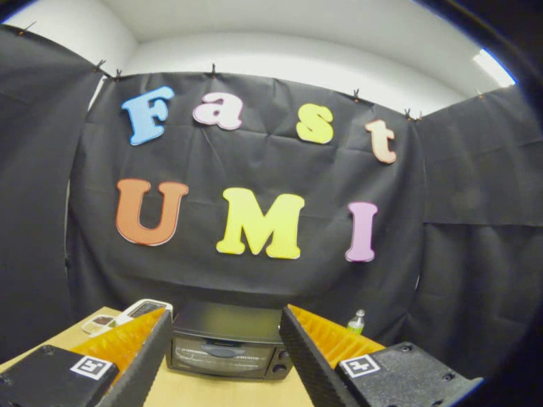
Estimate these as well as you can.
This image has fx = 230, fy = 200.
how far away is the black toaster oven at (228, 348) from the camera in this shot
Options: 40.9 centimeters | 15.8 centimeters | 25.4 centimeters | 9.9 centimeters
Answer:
40.9 centimeters
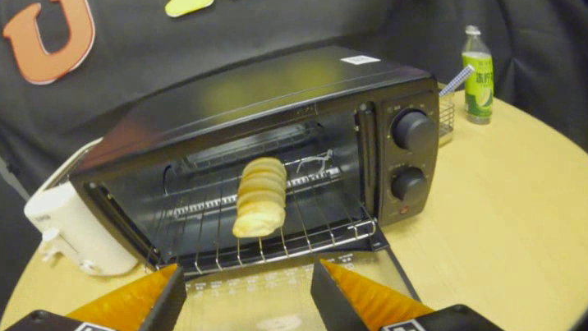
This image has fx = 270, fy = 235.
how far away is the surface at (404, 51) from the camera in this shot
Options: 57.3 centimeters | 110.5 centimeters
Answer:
57.3 centimeters
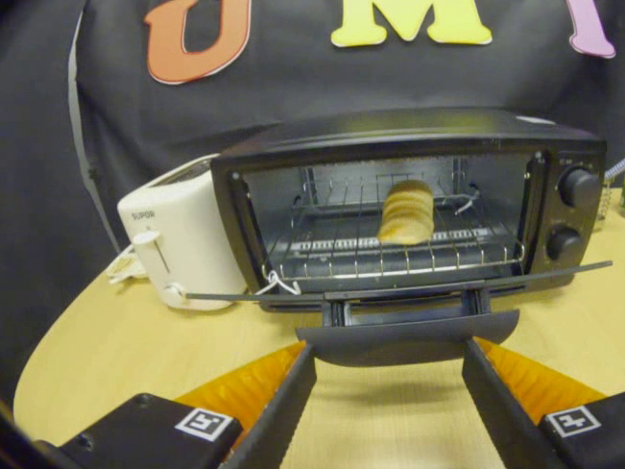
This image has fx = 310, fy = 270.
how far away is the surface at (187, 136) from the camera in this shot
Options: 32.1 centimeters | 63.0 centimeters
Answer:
63.0 centimeters
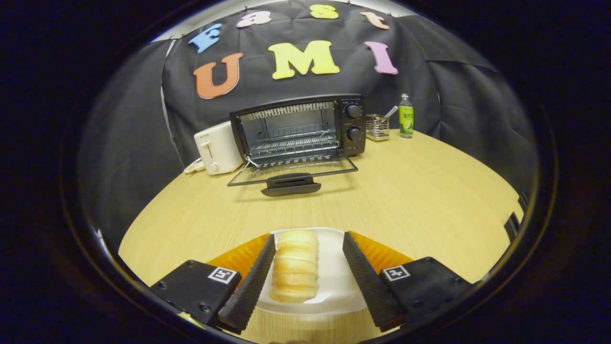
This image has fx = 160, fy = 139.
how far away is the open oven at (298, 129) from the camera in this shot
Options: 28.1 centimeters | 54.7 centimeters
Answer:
54.7 centimeters
